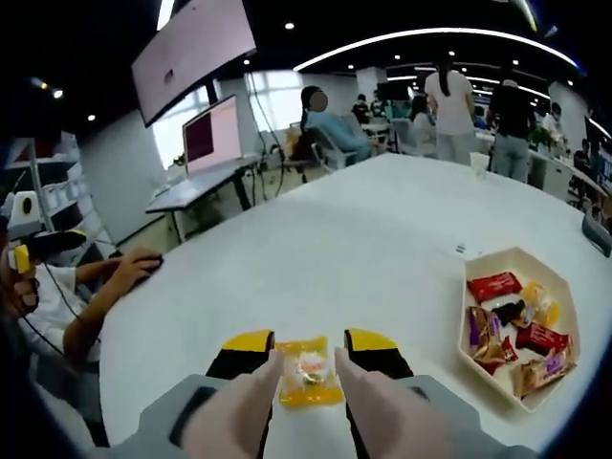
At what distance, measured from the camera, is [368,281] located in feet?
0.808

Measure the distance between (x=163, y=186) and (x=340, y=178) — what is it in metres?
2.002

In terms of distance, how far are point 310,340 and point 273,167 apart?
4342 mm

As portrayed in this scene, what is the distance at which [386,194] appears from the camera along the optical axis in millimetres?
460

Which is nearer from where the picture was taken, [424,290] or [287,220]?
[424,290]

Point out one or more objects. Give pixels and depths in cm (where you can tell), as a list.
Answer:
- white bench (363, 249): 30.4 cm
- yellow snack packet (308, 370): 14.8 cm
- hexagonal container (485, 374)

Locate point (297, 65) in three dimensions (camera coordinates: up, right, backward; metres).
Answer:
(4.444, -0.303, -3.842)

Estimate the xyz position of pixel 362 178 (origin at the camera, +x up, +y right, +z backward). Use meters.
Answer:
(0.180, 0.164, -0.590)

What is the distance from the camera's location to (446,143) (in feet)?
4.157

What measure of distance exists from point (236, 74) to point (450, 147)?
472.8 centimetres

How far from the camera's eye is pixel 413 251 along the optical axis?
27.3 cm

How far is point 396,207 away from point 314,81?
576.9 centimetres

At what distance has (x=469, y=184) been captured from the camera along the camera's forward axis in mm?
445

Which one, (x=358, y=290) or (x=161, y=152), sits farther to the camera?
(x=161, y=152)

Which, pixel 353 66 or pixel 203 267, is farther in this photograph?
pixel 353 66

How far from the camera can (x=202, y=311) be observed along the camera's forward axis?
0.247 m

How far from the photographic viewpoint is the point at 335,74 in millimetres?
4491

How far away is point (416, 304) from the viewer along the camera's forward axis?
19.9cm
